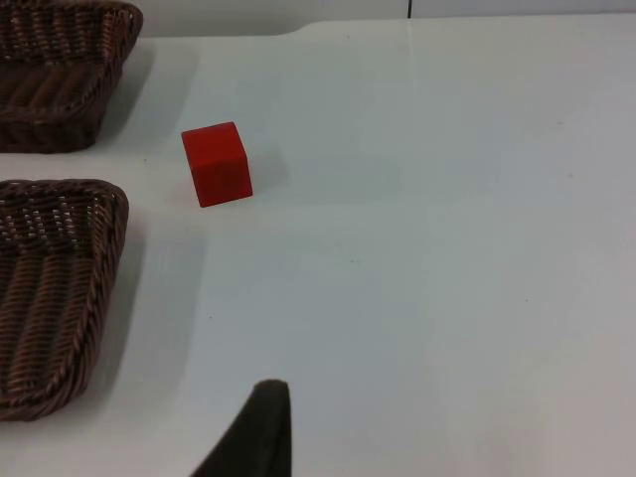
Input: what is distance of the red cube at x=216, y=164 to the camera
(A) 103.9 centimetres
(B) 51.1 centimetres
Output: (B) 51.1 centimetres
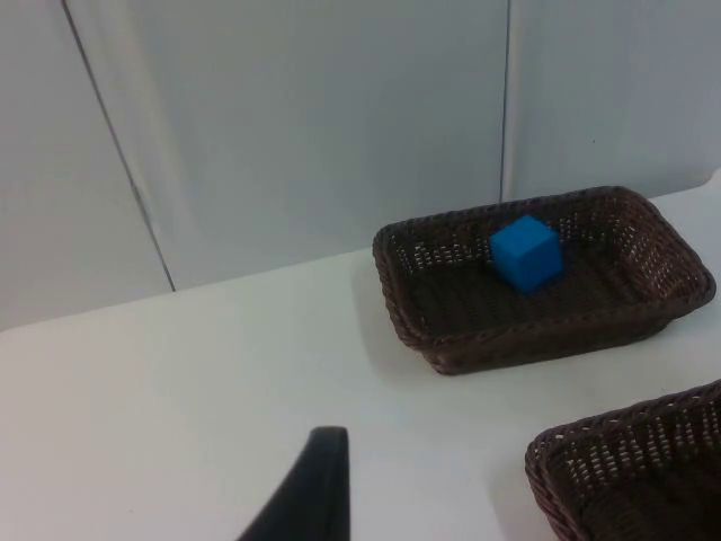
Input: what is distance of the spot at x=525, y=282 to the camera
(A) 141.5 centimetres
(B) 285.8 centimetres
(C) 70.1 centimetres
(D) 34.7 centimetres
Output: (C) 70.1 centimetres
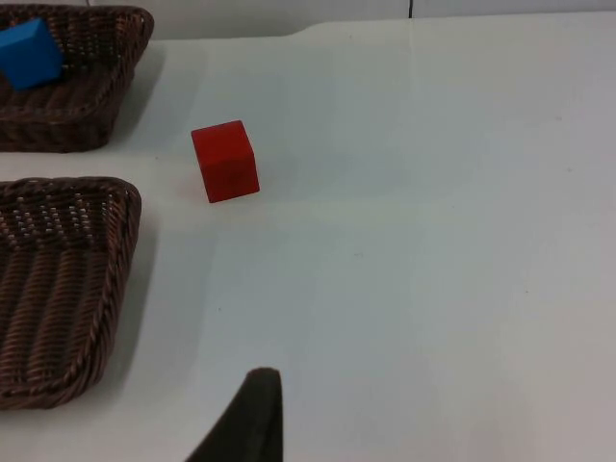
Input: what is distance of the red cube at x=225, y=161 to the camera
(A) 18.7 centimetres
(B) 11.3 centimetres
(C) 31.0 centimetres
(D) 51.4 centimetres
Output: (D) 51.4 centimetres
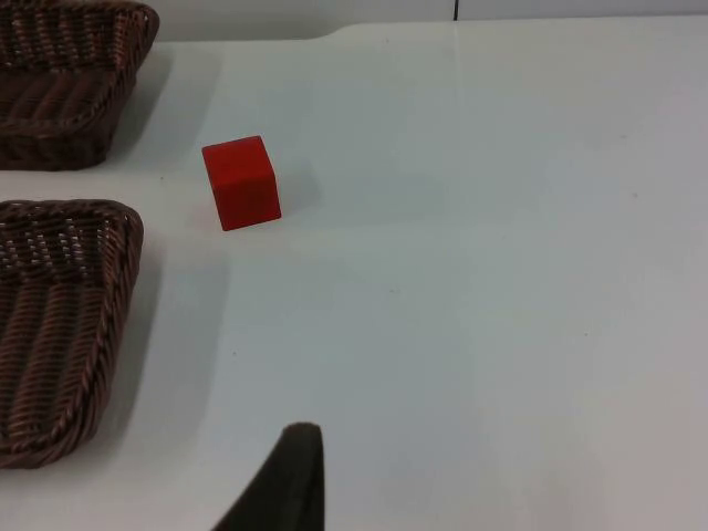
Input: what is distance of the red cube at x=241, y=183 to the camera
(A) 16.8 centimetres
(B) 51.2 centimetres
(C) 89.2 centimetres
(D) 29.3 centimetres
Output: (B) 51.2 centimetres
